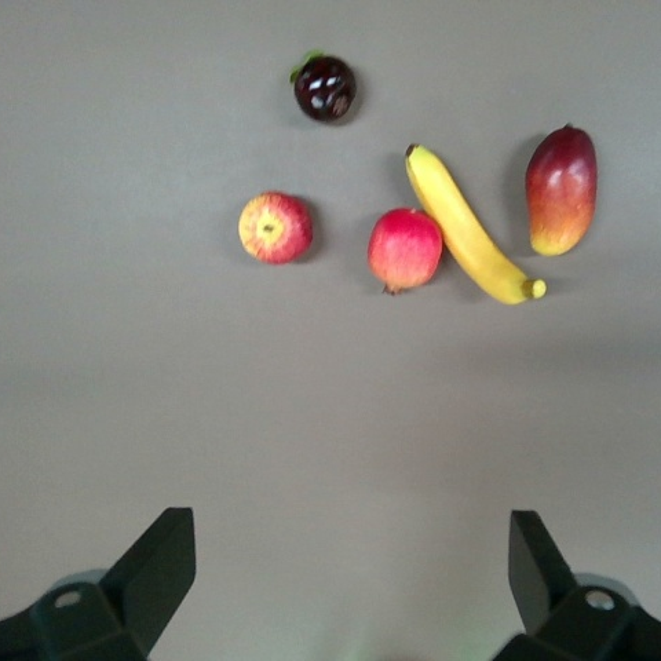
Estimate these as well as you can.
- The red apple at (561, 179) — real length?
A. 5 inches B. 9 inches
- A.
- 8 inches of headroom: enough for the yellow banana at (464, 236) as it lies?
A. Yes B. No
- A.
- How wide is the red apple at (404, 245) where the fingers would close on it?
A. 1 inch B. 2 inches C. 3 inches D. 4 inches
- C.
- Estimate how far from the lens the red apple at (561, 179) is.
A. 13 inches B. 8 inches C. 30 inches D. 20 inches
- D.
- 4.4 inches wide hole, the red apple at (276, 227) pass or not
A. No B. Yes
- B.
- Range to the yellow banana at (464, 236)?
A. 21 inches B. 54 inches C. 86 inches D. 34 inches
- A.
